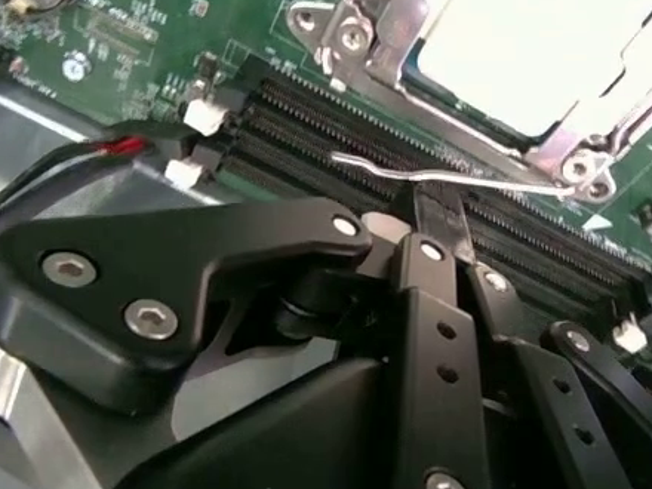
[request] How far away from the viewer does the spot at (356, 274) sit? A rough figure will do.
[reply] About 0.11 m.
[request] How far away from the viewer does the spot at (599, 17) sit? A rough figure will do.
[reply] About 0.13 m.
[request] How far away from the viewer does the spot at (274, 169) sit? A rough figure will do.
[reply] About 0.18 m.
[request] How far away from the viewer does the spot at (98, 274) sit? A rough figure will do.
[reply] About 0.08 m.
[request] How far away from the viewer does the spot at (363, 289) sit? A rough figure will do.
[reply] About 0.11 m.
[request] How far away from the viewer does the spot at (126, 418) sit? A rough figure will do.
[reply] About 0.07 m.
